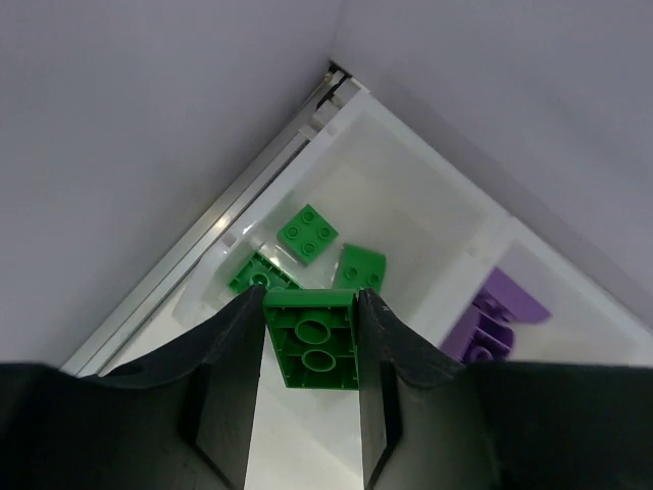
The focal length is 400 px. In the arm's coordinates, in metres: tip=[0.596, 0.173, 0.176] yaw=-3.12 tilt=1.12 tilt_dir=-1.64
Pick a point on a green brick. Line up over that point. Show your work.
Green brick: pixel (312, 339)
Where the gripper would land: (307, 296)
Gap right in the picture ~ 0.001 m
Gap up in the picture ~ -0.016 m
Picture right, in the arm's axes = (cos(yaw), sin(yaw)) = (cos(-3.12), sin(-3.12)) = (-1.000, -0.022)
Picture up, in the arm's axes = (-sin(yaw), cos(yaw)) = (0.022, -1.000)
Move = gap right * picture right + gap up * picture up = 0.001 * (-1.000, -0.022) + (-0.016) * (0.022, -1.000) = (-0.001, 0.016) m
Goal = tip + move = (0.596, 0.173) + (-0.001, 0.016) = (0.595, 0.189) m
Length of the move = sqrt((-0.001)**2 + 0.016**2) = 0.016 m
Lined up before moving (within 0.02 m)? 0.016 < 0.02, so yes
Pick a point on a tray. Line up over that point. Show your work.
Tray: pixel (440, 198)
Where the gripper would land: (307, 296)
Gap right in the picture ~ 0.103 m
Gap up in the picture ~ 0.080 m
Picture right, in the arm's axes = (cos(yaw), sin(yaw)) = (cos(-3.12), sin(-3.12)) = (-1.000, -0.022)
Picture up, in the arm's axes = (-sin(yaw), cos(yaw)) = (0.022, -1.000)
Move = gap right * picture right + gap up * picture up = 0.103 * (-1.000, -0.022) + 0.080 * (0.022, -1.000) = (-0.101, -0.082) m
Goal = tip + move = (0.596, 0.173) + (-0.101, -0.082) = (0.495, 0.091) m
Length of the move = sqrt((-0.101)**2 + (-0.082)**2) = 0.130 m
Lined up before moving (within 0.02 m)? 0.130 >= 0.02, so no
